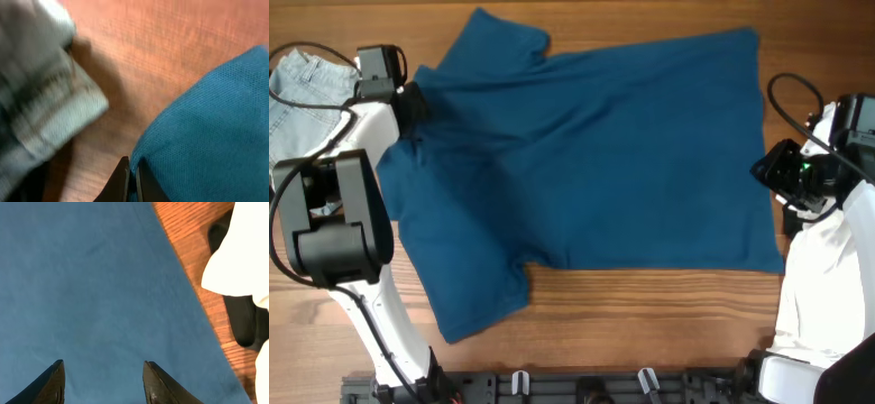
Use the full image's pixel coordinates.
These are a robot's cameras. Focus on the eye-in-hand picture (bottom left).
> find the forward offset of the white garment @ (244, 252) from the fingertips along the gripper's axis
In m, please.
Around 0.086 m.
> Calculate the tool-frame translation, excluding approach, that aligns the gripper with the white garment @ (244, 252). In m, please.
Right: 0.116 m and up: 0.046 m.
